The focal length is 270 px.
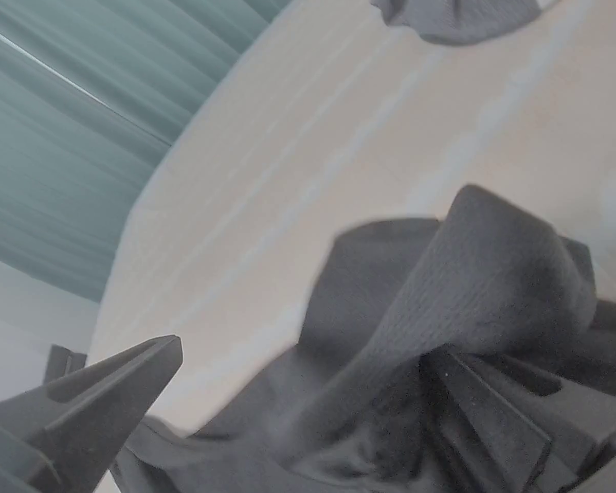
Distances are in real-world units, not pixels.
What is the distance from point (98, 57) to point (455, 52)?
1435 mm

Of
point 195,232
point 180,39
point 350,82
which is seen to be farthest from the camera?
point 180,39

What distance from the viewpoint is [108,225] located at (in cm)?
145.0

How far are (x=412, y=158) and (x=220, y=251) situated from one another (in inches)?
8.21

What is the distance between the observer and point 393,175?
15.6 cm

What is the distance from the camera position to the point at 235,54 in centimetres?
101.3

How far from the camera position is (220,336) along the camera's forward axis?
21.9 cm

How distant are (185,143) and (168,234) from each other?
17.28 inches

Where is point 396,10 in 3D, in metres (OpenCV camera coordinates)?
(0.090, -0.221, 0.187)

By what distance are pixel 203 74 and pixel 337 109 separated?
1182mm

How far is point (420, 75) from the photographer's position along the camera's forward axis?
0.164 meters

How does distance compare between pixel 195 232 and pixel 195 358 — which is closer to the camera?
pixel 195 358

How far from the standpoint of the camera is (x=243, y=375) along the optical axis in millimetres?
183

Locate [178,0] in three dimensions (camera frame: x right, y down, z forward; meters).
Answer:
(-0.555, -1.033, 0.761)

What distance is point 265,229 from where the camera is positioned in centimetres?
23.0

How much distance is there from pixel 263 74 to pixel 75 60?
3.754 feet

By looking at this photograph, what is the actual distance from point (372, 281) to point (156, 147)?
1.467m

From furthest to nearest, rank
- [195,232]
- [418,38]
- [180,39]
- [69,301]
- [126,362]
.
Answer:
1. [69,301]
2. [180,39]
3. [195,232]
4. [418,38]
5. [126,362]

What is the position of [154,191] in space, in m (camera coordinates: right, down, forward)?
(-0.532, -0.176, 0.817)

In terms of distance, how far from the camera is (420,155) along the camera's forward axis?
146 millimetres

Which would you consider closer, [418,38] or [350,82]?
[418,38]

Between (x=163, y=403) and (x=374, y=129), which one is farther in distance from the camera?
(x=163, y=403)

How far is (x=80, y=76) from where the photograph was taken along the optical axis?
0.826 m
